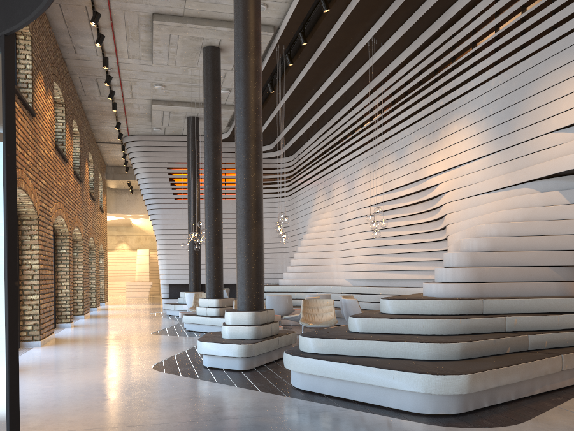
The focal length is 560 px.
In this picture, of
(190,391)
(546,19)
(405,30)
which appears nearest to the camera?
(190,391)

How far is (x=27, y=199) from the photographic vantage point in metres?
9.15

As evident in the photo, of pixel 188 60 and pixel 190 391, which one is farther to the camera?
pixel 188 60

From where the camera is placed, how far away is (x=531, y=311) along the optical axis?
603 cm

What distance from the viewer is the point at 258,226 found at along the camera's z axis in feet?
25.0

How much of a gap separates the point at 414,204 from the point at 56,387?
7321mm

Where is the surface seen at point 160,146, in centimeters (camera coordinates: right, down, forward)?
(-446, -240, 2024)

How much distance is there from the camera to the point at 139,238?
3995 cm

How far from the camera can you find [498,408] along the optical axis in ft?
15.6

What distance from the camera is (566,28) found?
6.73 m

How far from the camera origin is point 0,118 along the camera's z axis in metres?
3.08

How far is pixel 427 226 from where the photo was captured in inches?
419

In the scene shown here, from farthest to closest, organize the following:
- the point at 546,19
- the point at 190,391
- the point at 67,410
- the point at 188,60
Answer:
1. the point at 188,60
2. the point at 546,19
3. the point at 190,391
4. the point at 67,410

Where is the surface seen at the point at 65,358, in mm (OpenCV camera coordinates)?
(-3233, 2087, 8084)

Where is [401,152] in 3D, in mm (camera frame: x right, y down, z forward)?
(2206, -1193, 10959)

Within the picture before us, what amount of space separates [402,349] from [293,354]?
3.78ft

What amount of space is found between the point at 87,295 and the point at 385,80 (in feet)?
35.7

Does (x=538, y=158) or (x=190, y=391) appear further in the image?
(x=538, y=158)

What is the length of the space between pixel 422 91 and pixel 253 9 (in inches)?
156

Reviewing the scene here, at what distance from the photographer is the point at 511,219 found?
6.99 m

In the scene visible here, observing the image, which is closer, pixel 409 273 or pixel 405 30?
pixel 405 30

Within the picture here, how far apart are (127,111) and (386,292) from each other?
9.89 meters

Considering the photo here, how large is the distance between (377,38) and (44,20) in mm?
6202
